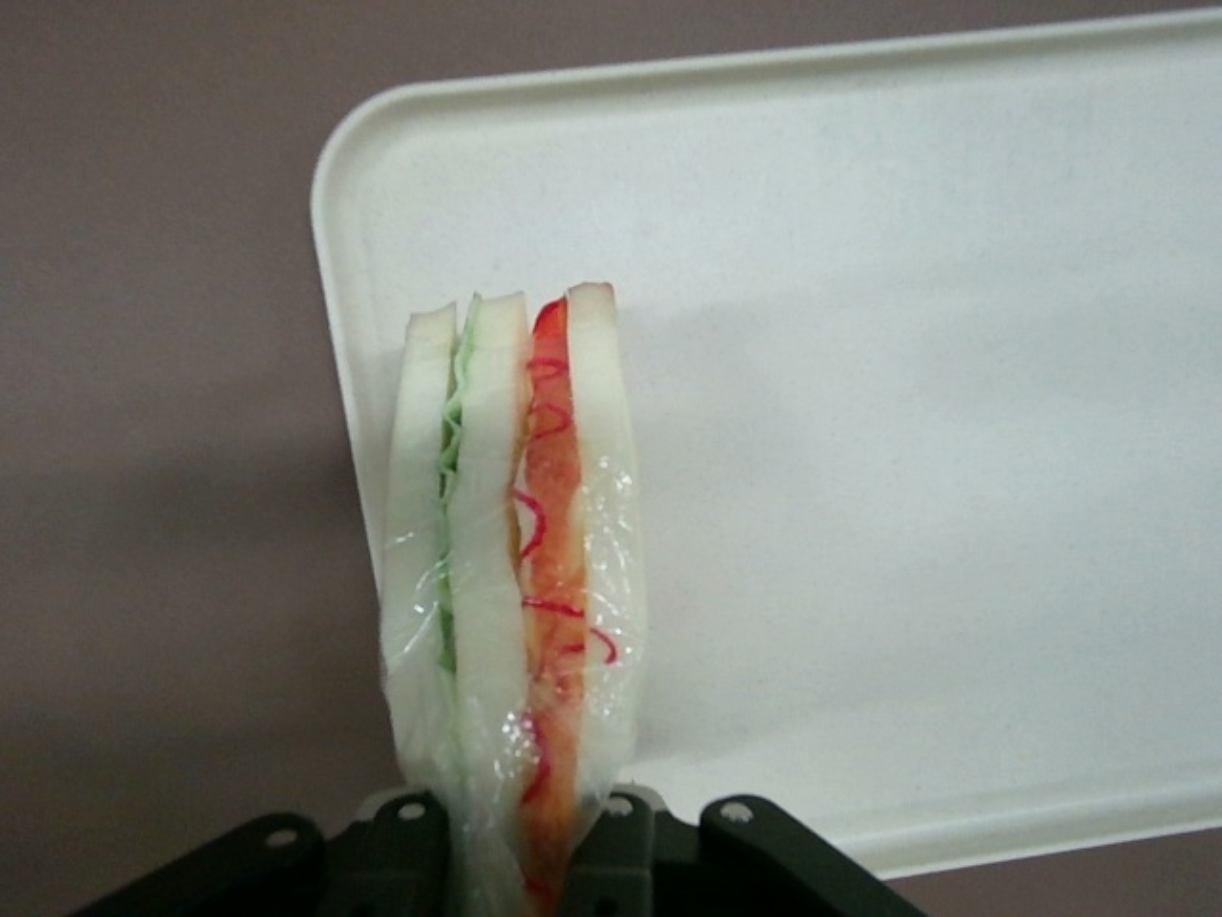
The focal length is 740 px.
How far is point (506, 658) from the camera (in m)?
0.12
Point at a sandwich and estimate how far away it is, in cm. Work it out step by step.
Pixel: (510, 575)
Edge pixels: (383, 608), (645, 596)
Size in pixels = sqrt((645 - 383)^2 + (608 - 596)^2) = 262 px
Actual size ≈ 4.4 cm
Depth = focal length * actual size / size in pixels = 740 * 4.4 / 262 = 12.4 cm
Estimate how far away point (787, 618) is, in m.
0.25
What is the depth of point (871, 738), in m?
0.26
